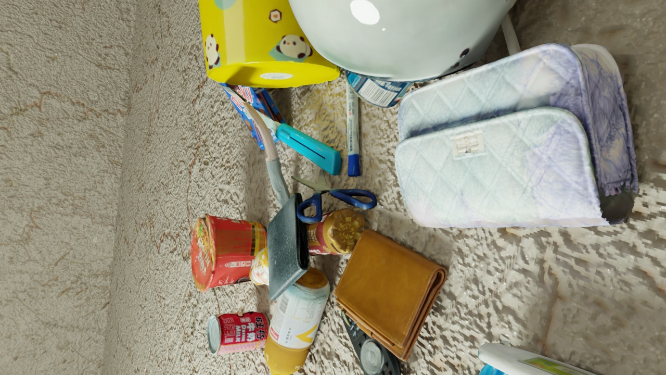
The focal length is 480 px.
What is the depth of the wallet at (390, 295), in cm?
53.5
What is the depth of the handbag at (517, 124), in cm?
39.8
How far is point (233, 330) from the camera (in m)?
0.80
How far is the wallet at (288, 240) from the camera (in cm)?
65.0
